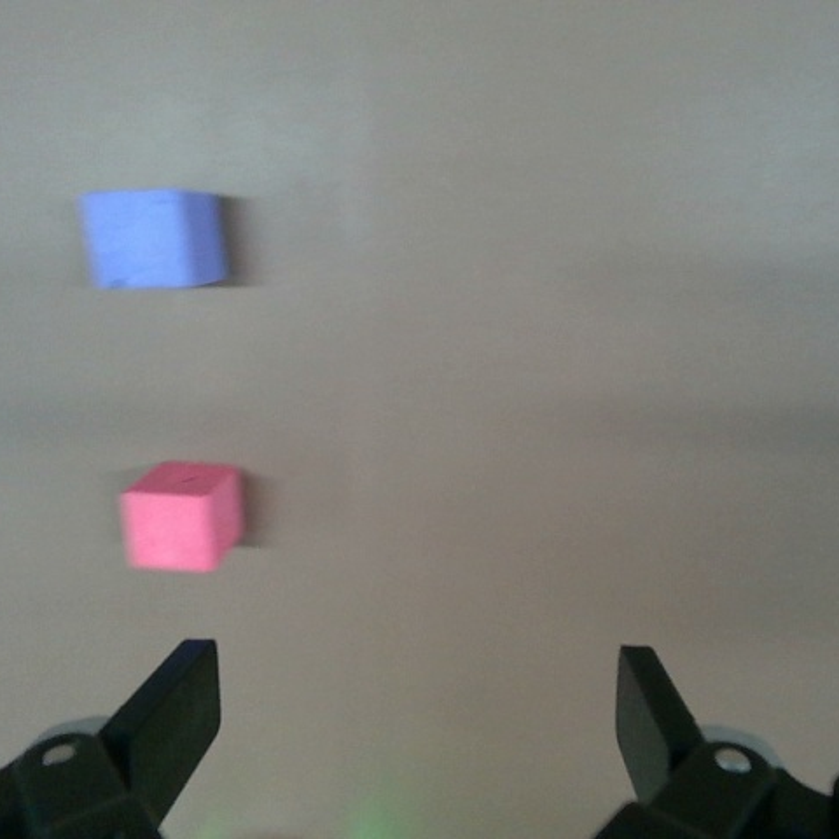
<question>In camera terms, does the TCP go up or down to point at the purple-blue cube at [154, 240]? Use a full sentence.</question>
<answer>In the camera picture, the jaws need to travel toward the purple-blue cube at [154, 240] by going up.</answer>
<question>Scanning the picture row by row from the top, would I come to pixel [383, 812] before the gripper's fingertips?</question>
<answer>No.</answer>
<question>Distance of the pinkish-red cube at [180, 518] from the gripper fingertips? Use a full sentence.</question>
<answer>The pinkish-red cube at [180, 518] sits 36.5 cm from the gripper's fingertips.</answer>
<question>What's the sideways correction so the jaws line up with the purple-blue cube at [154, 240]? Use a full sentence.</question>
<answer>The side-to-side move that centers the gripper on the purple-blue cube at [154, 240] is 18.0 cm to the left.</answer>
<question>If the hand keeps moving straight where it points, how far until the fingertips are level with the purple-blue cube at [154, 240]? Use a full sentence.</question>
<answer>The approach depth from the fingertips to the purple-blue cube at [154, 240] is about 26.7 cm.</answer>
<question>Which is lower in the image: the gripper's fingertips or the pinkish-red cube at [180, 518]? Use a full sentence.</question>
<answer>The gripper's fingertips are lower in the image.</answer>
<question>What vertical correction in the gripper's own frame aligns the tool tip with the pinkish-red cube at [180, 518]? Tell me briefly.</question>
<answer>Move the gripper 3.0 cm down.</answer>
